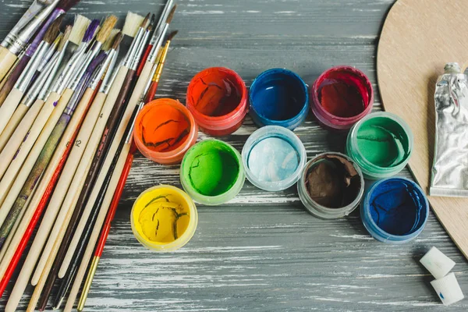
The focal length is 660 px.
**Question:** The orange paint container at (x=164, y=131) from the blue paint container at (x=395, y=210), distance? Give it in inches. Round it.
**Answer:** 6

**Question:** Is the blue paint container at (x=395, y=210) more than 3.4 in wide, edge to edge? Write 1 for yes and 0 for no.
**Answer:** 0

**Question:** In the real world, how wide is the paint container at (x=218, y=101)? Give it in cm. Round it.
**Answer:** 4

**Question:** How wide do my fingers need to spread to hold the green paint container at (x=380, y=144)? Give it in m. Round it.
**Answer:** 0.04

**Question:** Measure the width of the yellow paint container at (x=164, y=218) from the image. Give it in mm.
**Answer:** 40

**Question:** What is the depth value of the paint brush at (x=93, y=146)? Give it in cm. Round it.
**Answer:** 40

